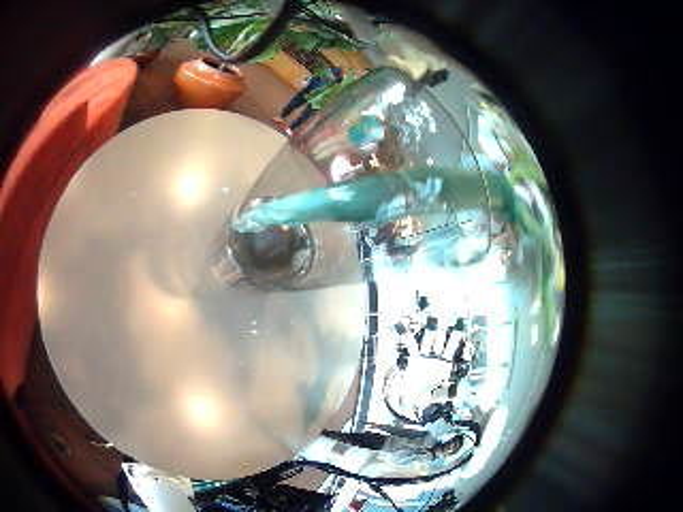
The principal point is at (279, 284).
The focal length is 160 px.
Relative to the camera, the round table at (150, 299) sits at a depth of 0.153 metres.
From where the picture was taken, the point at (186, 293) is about 0.185 metres away.
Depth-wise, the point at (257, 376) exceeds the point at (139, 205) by 0.093 metres.
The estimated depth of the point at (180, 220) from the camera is 0.185 metres.
